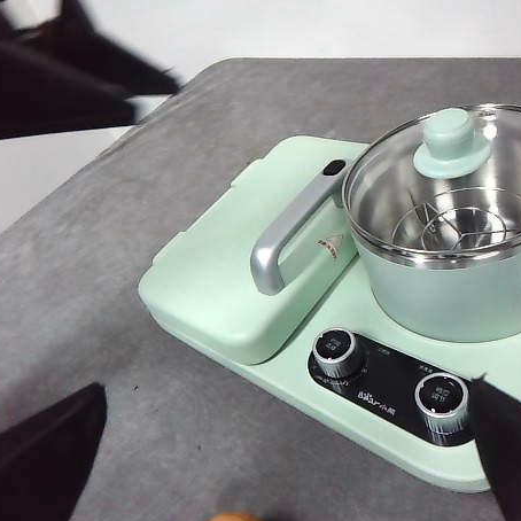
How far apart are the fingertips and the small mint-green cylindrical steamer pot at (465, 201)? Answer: Around 30.6 centimetres.
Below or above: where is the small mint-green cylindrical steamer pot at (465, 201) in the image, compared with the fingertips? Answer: Above.
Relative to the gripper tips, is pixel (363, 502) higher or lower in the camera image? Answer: Lower.
